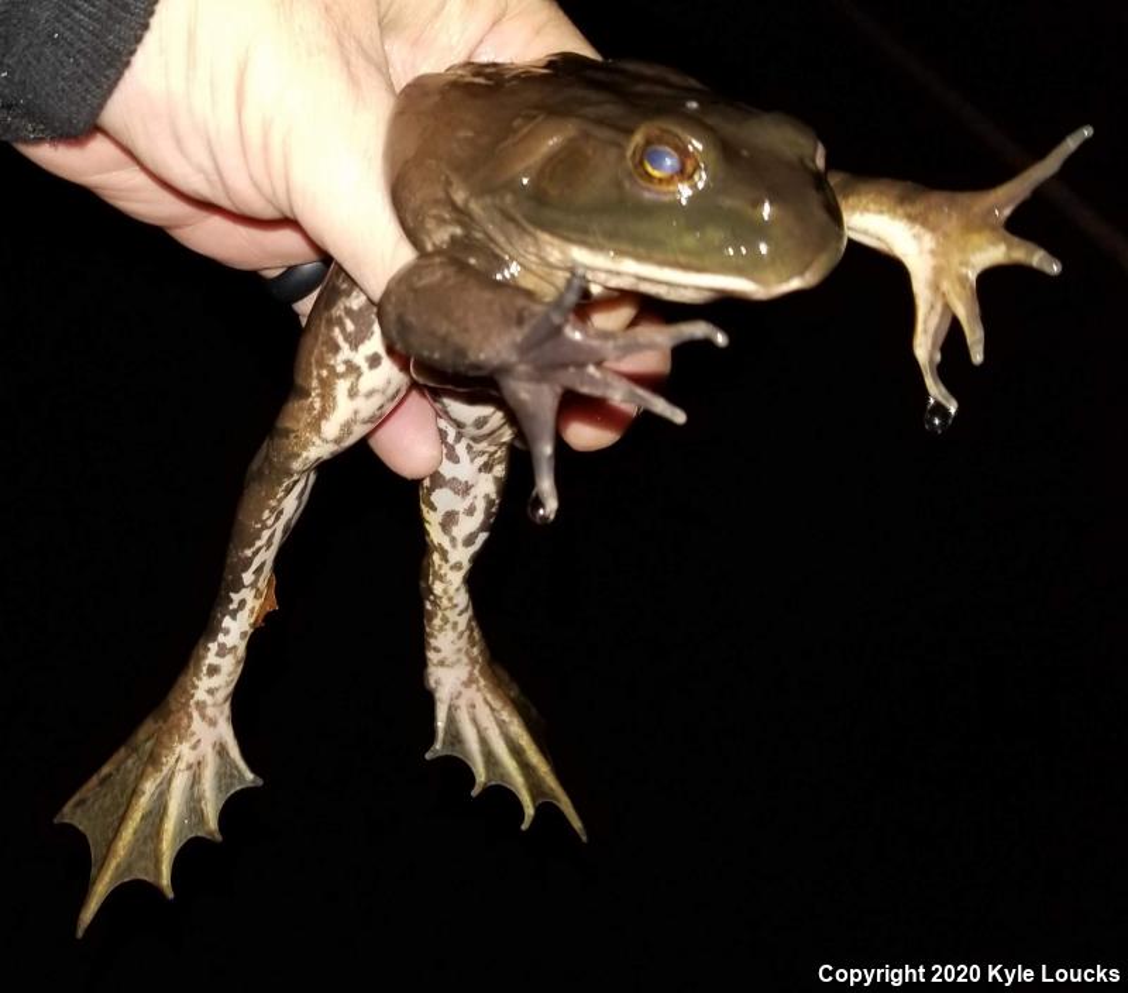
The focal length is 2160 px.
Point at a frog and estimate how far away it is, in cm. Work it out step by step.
Pixel: (509, 364)
Edge pixels: (72, 823), (784, 117)
Apparent span = √((784 - 72)² + (823 - 117)²) = 1003 px
Actual span ≈ 18.0 cm
Depth = focal length · actual span / apparent span = 2160 · 18.0 / 1003 = 38.8 cm
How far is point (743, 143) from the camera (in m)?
0.370
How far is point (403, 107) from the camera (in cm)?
39.9
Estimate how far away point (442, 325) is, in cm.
36.4
